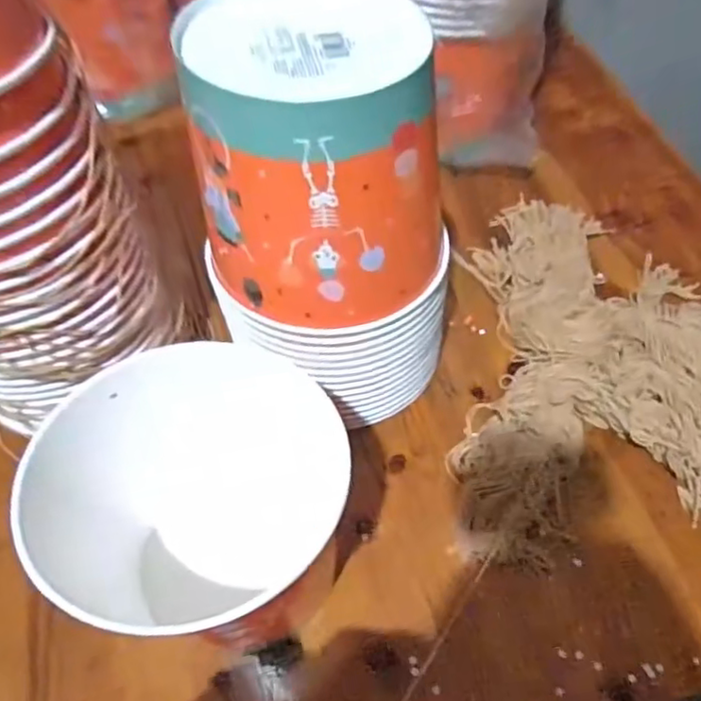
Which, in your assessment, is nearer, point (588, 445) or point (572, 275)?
point (588, 445)

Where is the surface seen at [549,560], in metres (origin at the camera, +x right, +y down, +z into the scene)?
(0.140, 0.147, 0.393)

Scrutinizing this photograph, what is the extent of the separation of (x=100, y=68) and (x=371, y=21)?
408mm

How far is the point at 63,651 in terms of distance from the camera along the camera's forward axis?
394 millimetres

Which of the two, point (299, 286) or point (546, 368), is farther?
point (546, 368)

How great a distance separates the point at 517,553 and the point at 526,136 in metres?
0.434

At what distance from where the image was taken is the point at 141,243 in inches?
17.85

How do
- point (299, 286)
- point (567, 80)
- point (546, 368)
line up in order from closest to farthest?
1. point (299, 286)
2. point (546, 368)
3. point (567, 80)

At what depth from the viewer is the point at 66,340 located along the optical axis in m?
0.422

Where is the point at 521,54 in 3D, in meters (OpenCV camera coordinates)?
(0.162, -0.262, 0.600)

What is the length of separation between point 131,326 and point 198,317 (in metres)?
0.107

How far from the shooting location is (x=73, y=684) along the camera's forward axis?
380 millimetres

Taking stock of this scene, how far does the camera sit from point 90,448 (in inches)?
14.14

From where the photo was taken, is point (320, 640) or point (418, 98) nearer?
point (418, 98)

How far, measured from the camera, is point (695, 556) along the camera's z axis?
39.3 centimetres

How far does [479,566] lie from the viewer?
0.399 m

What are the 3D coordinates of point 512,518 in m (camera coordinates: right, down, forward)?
(0.114, 0.118, 0.401)

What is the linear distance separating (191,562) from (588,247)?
445mm

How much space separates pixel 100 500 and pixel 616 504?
348 mm

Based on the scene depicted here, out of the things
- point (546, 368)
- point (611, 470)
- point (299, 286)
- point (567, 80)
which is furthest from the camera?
point (567, 80)

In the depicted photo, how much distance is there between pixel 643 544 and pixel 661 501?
0.126 feet

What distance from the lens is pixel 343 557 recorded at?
411 millimetres

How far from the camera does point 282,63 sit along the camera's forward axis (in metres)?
0.350
